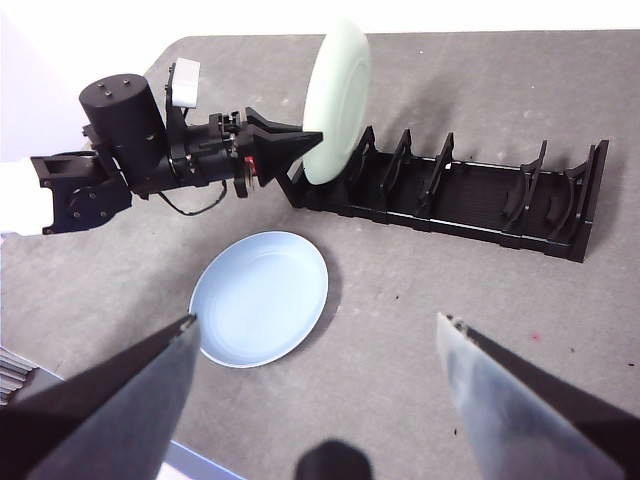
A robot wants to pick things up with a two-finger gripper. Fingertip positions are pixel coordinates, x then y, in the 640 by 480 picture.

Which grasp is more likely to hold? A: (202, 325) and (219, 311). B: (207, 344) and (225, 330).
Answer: B

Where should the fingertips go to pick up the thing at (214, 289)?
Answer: [[201, 335], [231, 314]]

